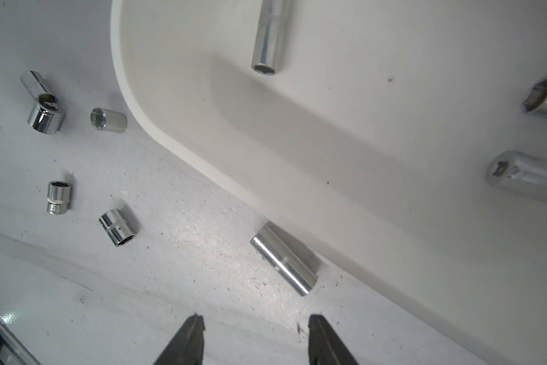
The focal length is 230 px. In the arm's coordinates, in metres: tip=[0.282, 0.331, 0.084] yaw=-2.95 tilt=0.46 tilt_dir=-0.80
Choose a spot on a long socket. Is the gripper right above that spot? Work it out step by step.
Long socket: at (284, 258)
Where the gripper would land: (283, 269)
Error right in the picture ≈ 0.001 m
Error up in the picture ≈ 0.007 m
Picture right, in the arm's axes = (cos(yaw), sin(yaw)) = (cos(-2.95), sin(-2.95)) = (-0.982, -0.190)
Picture up, in the arm's axes = (-sin(yaw), cos(yaw)) = (0.190, -0.982)
Move = error right × picture right + error up × picture up = 0.001 × (-0.982, -0.190) + 0.007 × (0.190, -0.982) = (0.000, -0.007) m
Target = tip + move = (0.282, 0.331) + (0.000, -0.007) = (0.282, 0.324) m
Length of the move = √(0.000² + (-0.007)²) = 0.007 m
Lined up (within 0.02 m)? 0.007 < 0.02, so yes
